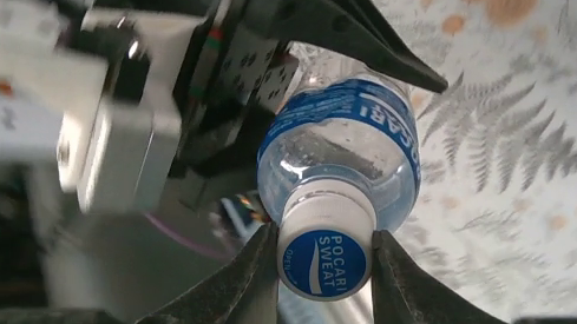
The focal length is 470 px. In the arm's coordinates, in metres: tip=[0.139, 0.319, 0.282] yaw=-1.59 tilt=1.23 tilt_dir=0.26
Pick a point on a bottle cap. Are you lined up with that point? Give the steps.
Bottle cap: at (322, 259)
Where the gripper would land, going straight down: (328, 237)
Error right in the picture ≈ 0.009 m
Error up in the picture ≈ -0.009 m
Picture right, in the arm's axes = (cos(yaw), sin(yaw)) = (cos(-1.59), sin(-1.59)) = (-0.019, -1.000)
Picture up, in the arm's axes = (-sin(yaw), cos(yaw)) = (1.000, -0.019)
Move = error right × picture right + error up × picture up = 0.009 × (-0.019, -1.000) + (-0.009) × (1.000, -0.019) = (-0.009, -0.009) m
New position = tip + move = (0.139, 0.319) + (-0.009, -0.009) = (0.130, 0.310) m
Distance to move = √((-0.009)² + (-0.009)²) = 0.013 m
Lined up (within 0.02 m)? 0.013 < 0.02, so yes
